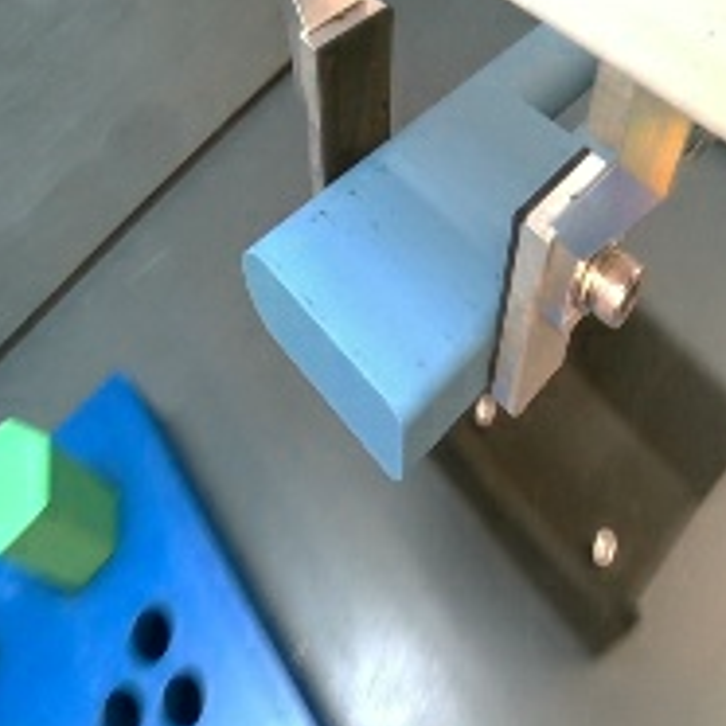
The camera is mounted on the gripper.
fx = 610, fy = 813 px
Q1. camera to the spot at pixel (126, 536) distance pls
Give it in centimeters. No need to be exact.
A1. 28 centimeters.

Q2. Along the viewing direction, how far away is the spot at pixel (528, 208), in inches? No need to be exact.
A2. 4 inches.

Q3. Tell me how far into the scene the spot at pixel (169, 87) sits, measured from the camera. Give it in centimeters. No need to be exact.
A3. 39 centimeters.

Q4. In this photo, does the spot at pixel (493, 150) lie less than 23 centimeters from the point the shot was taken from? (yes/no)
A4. Yes.

